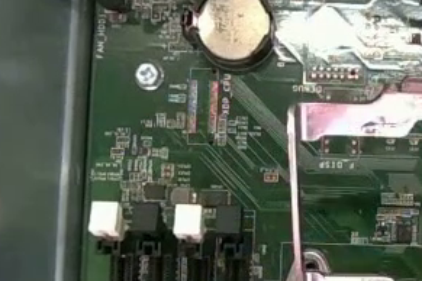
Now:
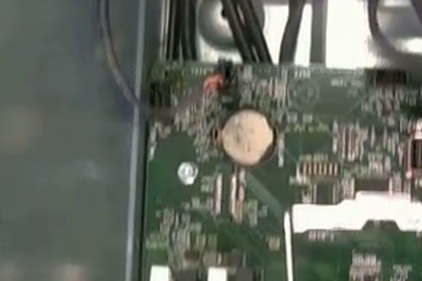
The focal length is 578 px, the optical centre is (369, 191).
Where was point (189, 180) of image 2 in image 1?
[151, 86]
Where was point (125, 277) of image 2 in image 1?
[57, 221]
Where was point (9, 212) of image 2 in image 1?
out of view
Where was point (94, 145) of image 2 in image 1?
out of view
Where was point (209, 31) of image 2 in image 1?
out of view
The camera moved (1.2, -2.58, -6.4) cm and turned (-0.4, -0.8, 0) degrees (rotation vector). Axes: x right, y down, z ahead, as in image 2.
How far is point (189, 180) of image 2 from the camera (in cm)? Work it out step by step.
Match in image 1: (151, 86)
Lens distortion: small
Without the rotation = (151, 86) rotated by (0.4, 0.8, 0) degrees = (160, 82)
Parallax in y = 82 - 180 = -98 px
Pixels from centre = 82 - 191 = -109 px
Depth = (focal length * move down - pixels from centre * move ahead) / parallax = (578 * (-2.58) - (-109) * (-6.4)) / (-98) = (-1491.24 - 697.6) / (-98) = -2188.84 / (-98) = 22.3 cm
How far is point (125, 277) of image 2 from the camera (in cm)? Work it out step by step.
Match in image 1: (57, 221)
Lens distortion: small
Without the rotation = (57, 221) rotated by (0.4, 0.8, 0) degrees = (67, 217)
Parallax in y = 217 - 277 = -60 px
Pixels from centre = 217 - 191 = 26 px
Depth = (focal length * move down - pixels from centre * move ahead) / parallax = (578 * (-2.58) - 26 * (-6.4)) / (-60) = (-1491.24 - (-166.4)) / (-60) = -1324.84 / (-60) = 22.1 cm
